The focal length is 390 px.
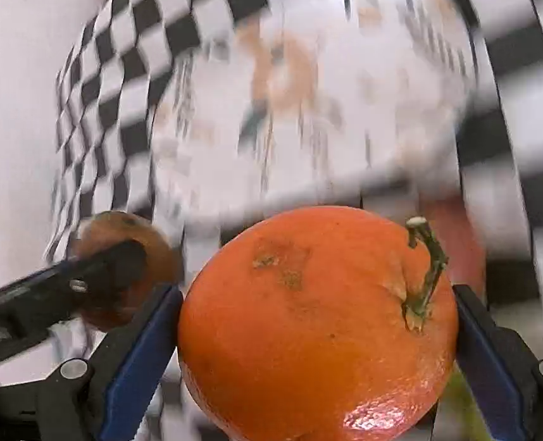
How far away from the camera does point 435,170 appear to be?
0.650 feet

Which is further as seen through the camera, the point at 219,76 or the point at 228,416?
the point at 219,76

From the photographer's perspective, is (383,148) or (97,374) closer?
(97,374)

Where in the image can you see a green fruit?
(473, 413)

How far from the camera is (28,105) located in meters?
0.96

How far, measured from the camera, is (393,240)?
0.09 metres

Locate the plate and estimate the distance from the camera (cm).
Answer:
(314,89), 26.1 cm

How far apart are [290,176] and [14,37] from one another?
3.855 feet

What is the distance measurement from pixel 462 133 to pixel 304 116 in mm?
114

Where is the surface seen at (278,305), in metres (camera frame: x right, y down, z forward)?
(0.001, 0.018, 0.083)

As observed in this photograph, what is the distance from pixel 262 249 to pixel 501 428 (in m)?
0.07

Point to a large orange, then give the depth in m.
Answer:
(317, 334), 0.079 m

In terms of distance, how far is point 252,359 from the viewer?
0.08 m

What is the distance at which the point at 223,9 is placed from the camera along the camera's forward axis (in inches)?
11.40

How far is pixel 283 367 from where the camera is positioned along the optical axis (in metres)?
0.08

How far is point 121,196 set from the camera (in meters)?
0.35

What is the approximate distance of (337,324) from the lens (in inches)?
3.11

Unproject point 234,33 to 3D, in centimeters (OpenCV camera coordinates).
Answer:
(-3.3, -15.0, 29.1)

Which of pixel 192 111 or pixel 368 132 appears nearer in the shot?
pixel 368 132

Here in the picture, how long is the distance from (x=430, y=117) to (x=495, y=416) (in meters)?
0.18
